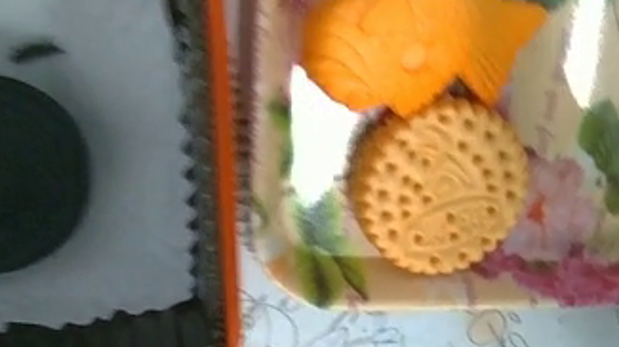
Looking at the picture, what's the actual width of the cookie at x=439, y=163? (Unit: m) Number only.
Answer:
0.048
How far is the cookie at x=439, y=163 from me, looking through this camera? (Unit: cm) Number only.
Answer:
21.4
